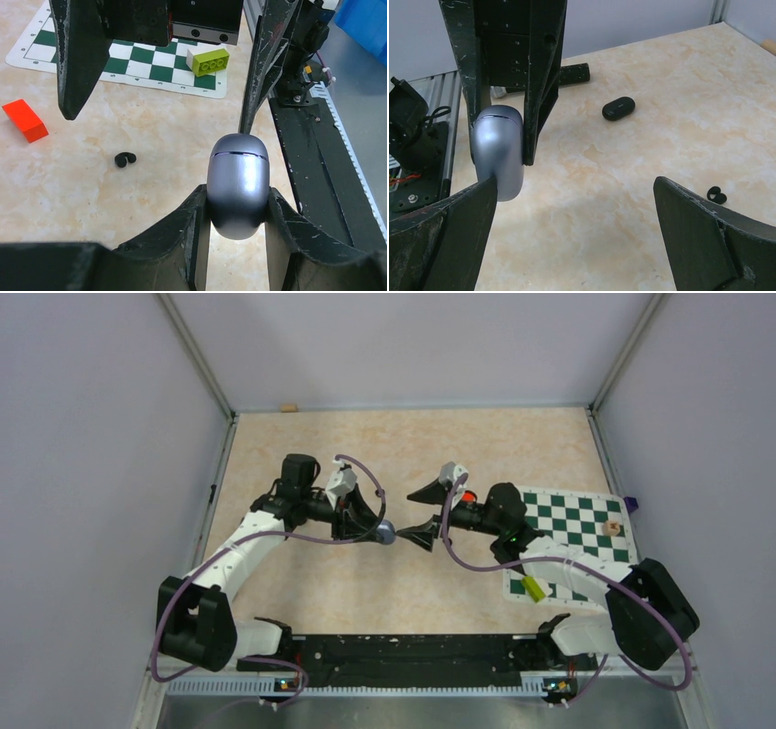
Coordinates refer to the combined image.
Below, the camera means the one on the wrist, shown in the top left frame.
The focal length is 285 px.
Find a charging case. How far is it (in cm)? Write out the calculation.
Position in the image: (238, 184)
Endpoints: (238, 134), (238, 239)
Apparent span = 239 - 134 = 105 px
Real span ≈ 4.5 cm
Distance = focal length * real span / apparent span = 285 * 4.5 / 105 = 12.2 cm
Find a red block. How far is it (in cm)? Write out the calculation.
Position in the image: (25, 119)
Endpoints: (11, 102), (40, 138)
Apparent span = sqrt((40 - 11)^2 + (138 - 102)^2) = 46 px
Real span ≈ 5.7 cm
Distance = focal length * real span / apparent span = 285 * 5.7 / 46 = 35.3 cm
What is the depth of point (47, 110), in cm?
39.1
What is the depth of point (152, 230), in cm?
8.7
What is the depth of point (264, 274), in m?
0.34
